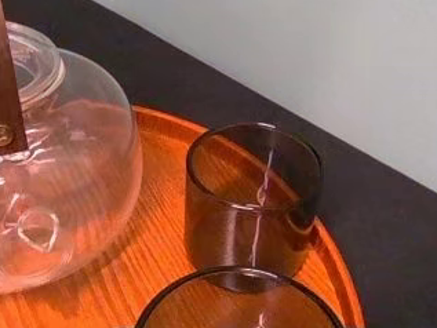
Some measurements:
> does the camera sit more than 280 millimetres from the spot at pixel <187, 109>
Yes
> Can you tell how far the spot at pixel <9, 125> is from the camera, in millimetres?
205 millimetres
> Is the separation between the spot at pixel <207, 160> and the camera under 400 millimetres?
Yes
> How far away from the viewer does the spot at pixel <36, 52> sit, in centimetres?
26.3 centimetres
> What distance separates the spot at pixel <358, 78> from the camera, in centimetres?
37.3 centimetres
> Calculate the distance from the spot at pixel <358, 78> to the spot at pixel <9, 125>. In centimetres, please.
24.5 centimetres
